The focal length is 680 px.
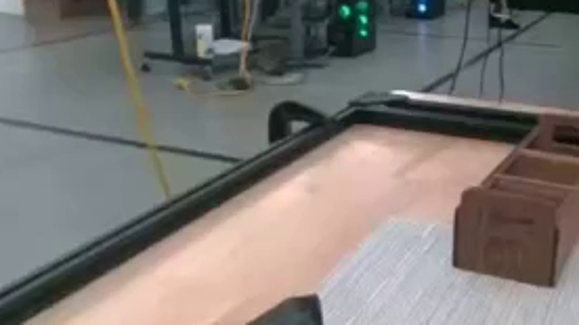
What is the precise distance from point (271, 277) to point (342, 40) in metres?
4.87

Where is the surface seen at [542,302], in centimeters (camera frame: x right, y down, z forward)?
(17.5, 9.8, 44.6)

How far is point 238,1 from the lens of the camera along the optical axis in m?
5.06

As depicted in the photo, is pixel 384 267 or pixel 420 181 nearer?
pixel 384 267

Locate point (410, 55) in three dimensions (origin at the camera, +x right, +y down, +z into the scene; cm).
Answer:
(90.3, -79.4, 500.4)

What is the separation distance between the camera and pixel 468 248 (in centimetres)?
49.5

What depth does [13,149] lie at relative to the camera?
3584mm

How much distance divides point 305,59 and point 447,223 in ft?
15.08

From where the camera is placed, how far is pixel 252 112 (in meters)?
4.06

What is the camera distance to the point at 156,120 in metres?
3.99

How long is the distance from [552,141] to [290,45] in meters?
4.47

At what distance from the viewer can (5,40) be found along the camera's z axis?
5.65 m

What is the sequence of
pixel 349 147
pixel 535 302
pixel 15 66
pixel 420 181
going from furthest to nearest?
pixel 15 66 → pixel 349 147 → pixel 420 181 → pixel 535 302

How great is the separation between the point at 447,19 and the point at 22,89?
3088 millimetres

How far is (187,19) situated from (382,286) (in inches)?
190.64

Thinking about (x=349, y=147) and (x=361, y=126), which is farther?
(x=361, y=126)

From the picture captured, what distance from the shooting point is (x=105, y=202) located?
2879 millimetres

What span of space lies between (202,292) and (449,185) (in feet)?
0.92

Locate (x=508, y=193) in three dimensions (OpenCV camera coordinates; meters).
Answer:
(0.176, 0.025, 0.525)

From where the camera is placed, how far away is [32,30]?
5811mm

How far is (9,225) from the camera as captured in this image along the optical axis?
2744mm

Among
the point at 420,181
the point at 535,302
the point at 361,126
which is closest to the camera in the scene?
the point at 535,302

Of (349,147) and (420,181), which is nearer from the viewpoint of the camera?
(420,181)
